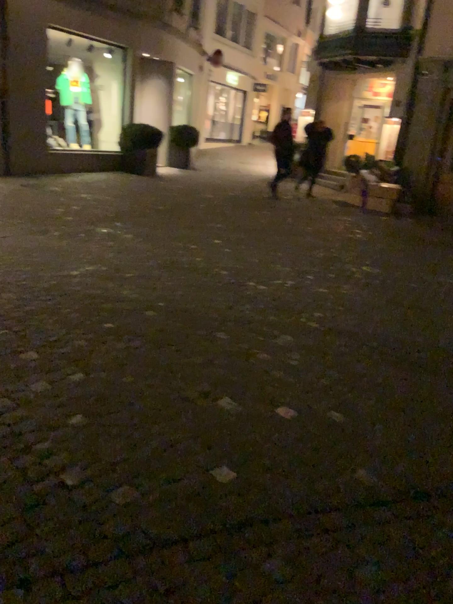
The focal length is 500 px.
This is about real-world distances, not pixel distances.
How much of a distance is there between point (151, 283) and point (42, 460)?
2.39 metres

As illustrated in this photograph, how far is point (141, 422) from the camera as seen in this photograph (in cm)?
237

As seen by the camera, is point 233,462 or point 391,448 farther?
point 391,448

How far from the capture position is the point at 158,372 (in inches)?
112

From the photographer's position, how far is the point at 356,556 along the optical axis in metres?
1.76

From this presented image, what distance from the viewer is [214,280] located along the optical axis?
457 centimetres

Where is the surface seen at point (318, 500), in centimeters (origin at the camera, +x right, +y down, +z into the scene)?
(38, 83, 204)

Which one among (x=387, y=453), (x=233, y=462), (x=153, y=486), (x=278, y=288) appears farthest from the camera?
(x=278, y=288)

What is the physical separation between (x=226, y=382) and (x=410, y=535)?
4.05ft

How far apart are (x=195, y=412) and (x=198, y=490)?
550mm

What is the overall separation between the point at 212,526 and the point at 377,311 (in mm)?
2910

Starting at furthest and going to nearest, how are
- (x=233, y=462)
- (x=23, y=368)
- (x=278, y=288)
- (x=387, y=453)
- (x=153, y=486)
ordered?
1. (x=278, y=288)
2. (x=23, y=368)
3. (x=387, y=453)
4. (x=233, y=462)
5. (x=153, y=486)

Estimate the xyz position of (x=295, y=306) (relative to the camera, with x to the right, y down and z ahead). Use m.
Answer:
(0.57, 0.09, 4.15)

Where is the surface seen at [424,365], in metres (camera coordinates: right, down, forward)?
(1.34, 0.47, 3.38)

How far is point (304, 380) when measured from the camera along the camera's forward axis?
2.97 meters

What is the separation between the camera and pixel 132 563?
1.63m

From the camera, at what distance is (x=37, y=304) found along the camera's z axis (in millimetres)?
3559

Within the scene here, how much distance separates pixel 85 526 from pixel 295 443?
1031 millimetres

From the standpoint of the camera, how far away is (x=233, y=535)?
179 centimetres

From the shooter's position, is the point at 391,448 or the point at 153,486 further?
the point at 391,448

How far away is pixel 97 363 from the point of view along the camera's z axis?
9.36 ft

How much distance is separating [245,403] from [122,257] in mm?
2700

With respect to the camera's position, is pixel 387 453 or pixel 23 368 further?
pixel 23 368
